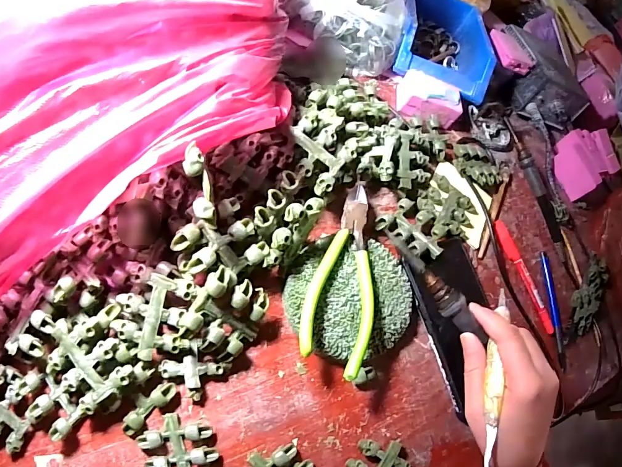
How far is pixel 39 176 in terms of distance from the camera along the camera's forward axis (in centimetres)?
19.2

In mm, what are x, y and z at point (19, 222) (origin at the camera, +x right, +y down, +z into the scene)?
(-223, -17, 231)

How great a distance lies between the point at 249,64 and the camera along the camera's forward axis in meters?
0.246

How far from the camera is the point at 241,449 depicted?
0.814ft

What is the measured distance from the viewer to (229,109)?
232 mm

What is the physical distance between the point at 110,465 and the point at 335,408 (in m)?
0.185

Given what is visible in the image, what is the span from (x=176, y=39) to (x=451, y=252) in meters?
0.306

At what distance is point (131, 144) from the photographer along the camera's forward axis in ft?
0.771

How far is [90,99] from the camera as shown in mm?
205

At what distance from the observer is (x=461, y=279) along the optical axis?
34.3cm

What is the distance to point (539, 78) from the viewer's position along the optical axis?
0.427 metres

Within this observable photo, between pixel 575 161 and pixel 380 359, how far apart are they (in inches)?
15.72

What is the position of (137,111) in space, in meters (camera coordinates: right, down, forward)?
(-0.107, -0.079, 0.212)

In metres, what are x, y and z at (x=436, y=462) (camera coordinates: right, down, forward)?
(0.110, 0.196, 0.276)

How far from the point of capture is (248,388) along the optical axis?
269mm

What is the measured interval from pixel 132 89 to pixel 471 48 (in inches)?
17.15

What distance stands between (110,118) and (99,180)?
0.050 metres
